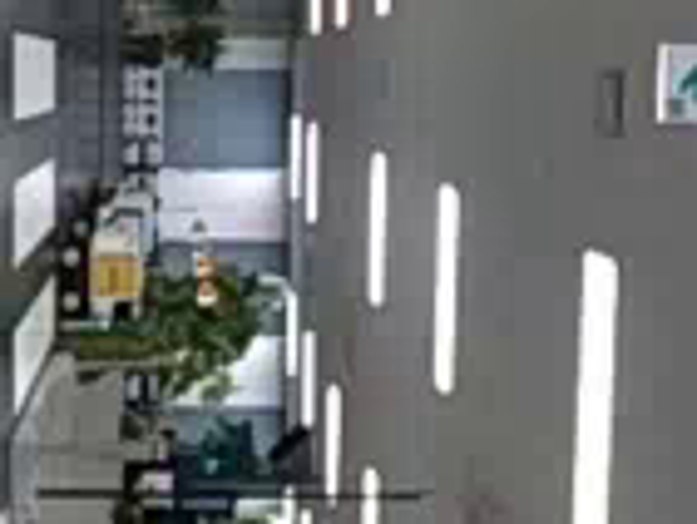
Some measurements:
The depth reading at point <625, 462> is 418 cm.
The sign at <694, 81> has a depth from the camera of 312 cm.
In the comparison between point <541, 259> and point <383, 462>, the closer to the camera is point <541, 259>.
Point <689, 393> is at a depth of 366 cm.
